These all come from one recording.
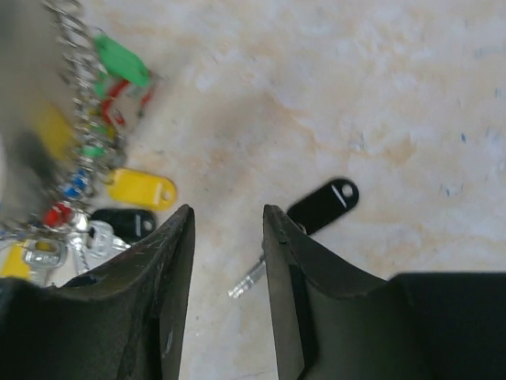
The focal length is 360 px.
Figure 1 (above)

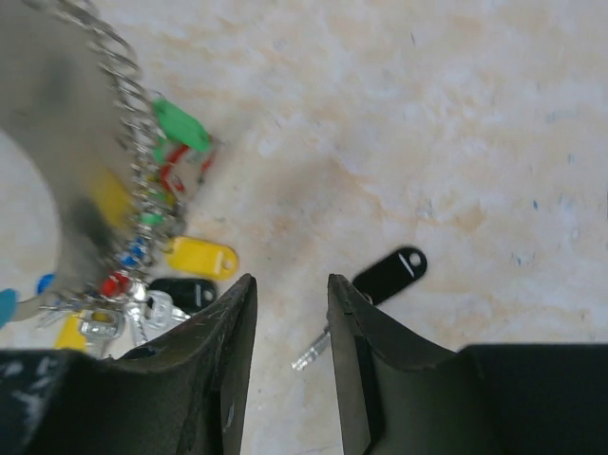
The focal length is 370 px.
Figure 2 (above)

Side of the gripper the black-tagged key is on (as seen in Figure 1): right
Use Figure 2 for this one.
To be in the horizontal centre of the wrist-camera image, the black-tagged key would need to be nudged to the left.
